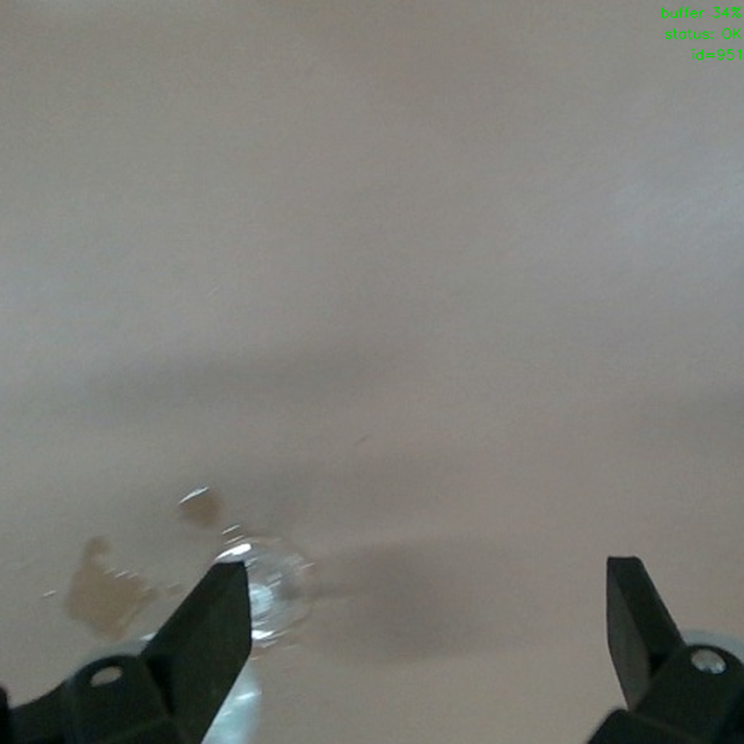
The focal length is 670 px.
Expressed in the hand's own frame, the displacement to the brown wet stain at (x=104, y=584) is 229 mm to the left, 136 mm down and 258 mm forward.
